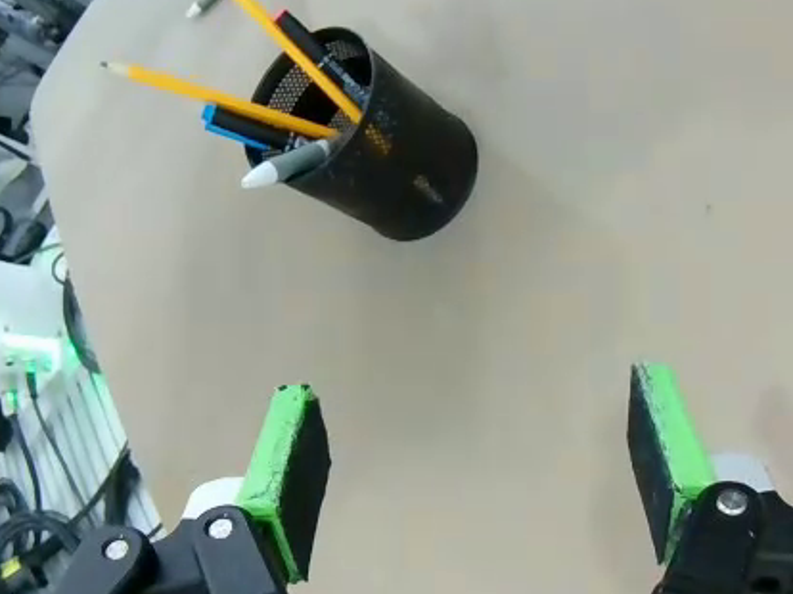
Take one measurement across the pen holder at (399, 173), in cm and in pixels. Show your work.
Actual span ≈ 12.5 cm
Opposite edges: (269, 67), (452, 215)
Span in the image = sqrt((452 - 269)^2 + (215 - 67)^2) = 235 px
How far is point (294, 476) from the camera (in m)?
0.125
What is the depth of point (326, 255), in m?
0.416
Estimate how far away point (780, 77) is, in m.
0.307
